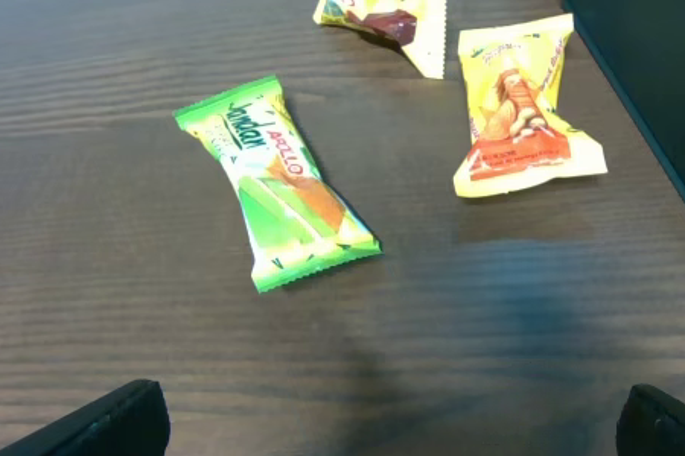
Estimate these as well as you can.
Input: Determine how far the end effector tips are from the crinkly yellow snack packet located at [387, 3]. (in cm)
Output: It's 25.8 cm.
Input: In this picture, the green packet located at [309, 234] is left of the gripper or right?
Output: Going by the photo, left.
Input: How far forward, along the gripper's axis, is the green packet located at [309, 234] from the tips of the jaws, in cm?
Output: 12.0 cm forward.
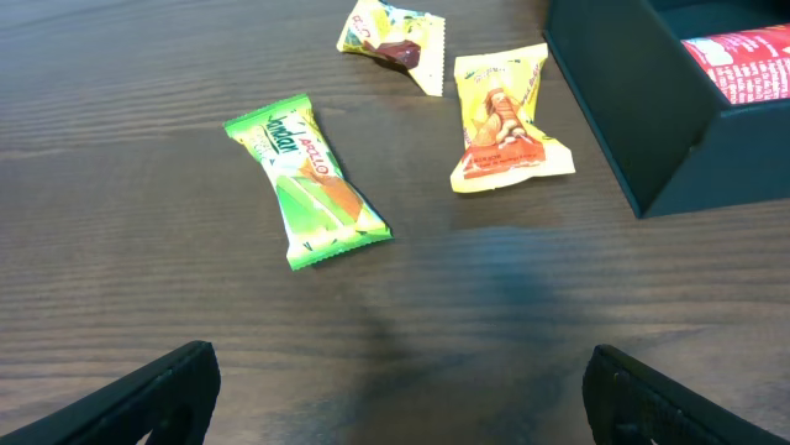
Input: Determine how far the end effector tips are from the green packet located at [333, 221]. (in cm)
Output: It's 12.6 cm.
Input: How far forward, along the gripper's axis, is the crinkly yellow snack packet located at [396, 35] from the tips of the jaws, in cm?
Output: 24.9 cm forward.
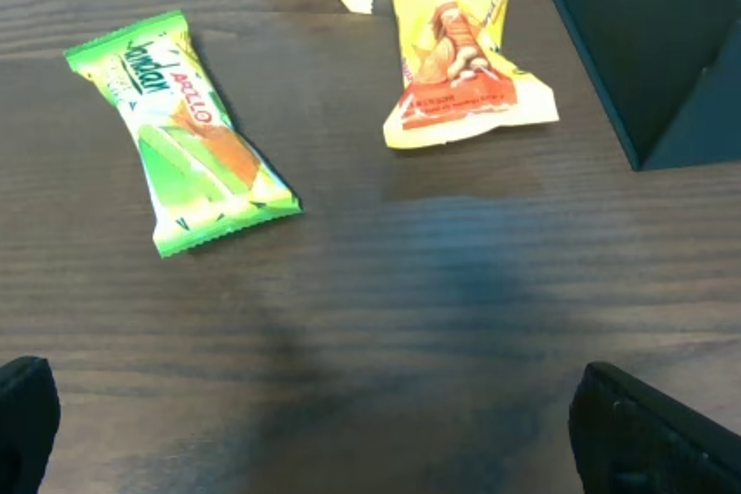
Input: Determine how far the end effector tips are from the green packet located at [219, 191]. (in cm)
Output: It's 12.6 cm.
